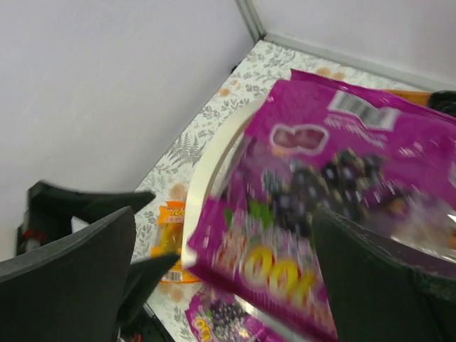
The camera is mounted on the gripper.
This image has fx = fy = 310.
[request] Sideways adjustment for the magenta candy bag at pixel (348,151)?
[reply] Right: 3 inches
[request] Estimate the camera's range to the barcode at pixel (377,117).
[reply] 8 inches
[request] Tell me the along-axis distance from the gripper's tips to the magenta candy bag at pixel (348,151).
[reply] 2 inches
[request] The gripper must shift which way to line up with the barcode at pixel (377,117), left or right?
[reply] Right
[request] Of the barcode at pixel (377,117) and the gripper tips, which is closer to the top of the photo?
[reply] The barcode at pixel (377,117)
